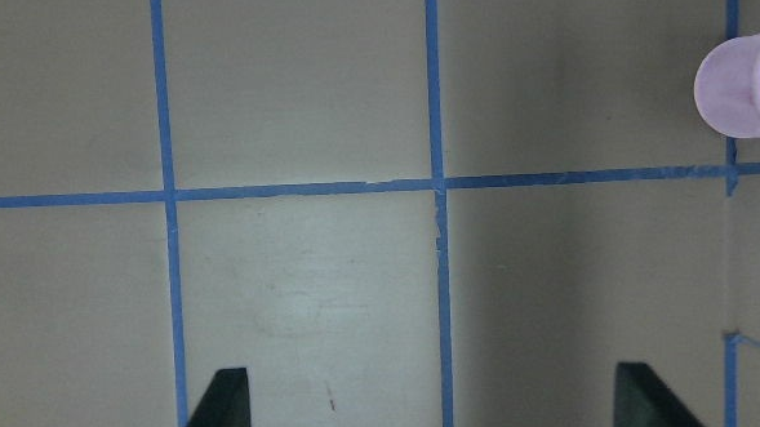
- Does reaching the cup at (733,97) mean moving the hand left or right?
- right
- How far should the end effector advance along its axis to be level with the cup at (733,97)? Answer in cm.
- 28.3 centimetres
- From the camera's perspective on the wrist, up or down to point at the cup at (733,97)?
- up
